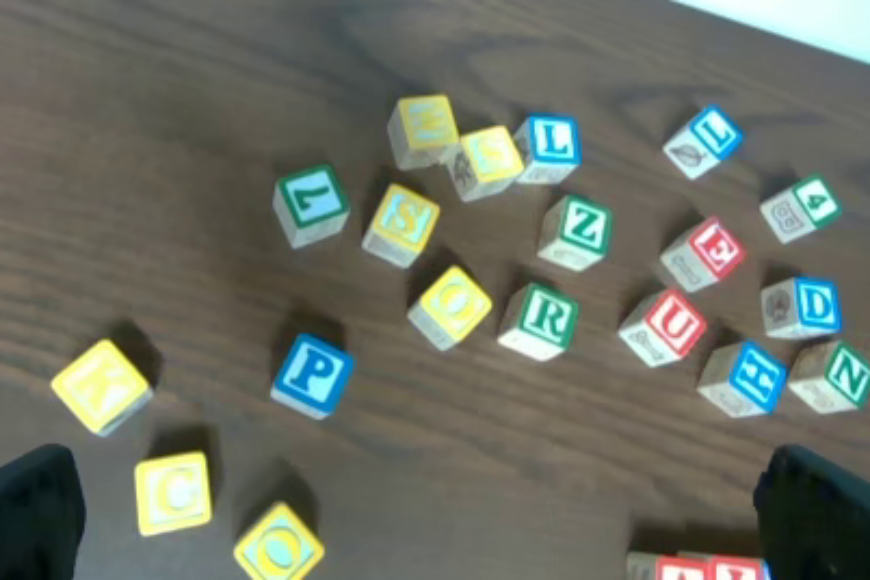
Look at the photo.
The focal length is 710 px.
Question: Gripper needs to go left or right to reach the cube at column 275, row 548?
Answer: left

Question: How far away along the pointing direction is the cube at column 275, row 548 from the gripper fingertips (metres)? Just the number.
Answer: 0.146

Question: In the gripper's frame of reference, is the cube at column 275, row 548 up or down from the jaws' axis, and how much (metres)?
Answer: down: 0.186

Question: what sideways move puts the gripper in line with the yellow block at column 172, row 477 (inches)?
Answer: left: 4.2

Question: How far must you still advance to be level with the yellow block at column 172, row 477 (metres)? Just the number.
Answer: 0.158

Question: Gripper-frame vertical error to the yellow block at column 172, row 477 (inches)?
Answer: down: 6.2

